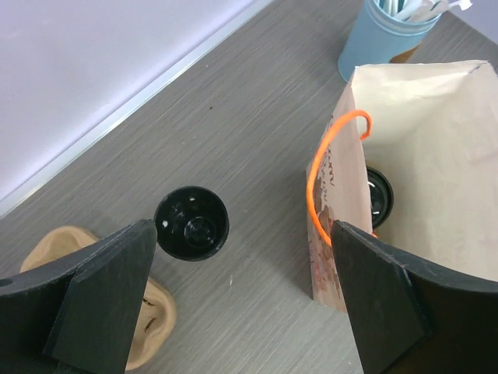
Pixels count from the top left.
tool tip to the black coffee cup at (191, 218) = 12.1 in
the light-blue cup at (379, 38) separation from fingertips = 16.8 in
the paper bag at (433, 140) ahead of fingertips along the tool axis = 6.7 in
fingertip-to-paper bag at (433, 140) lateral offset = right: 8.1 in
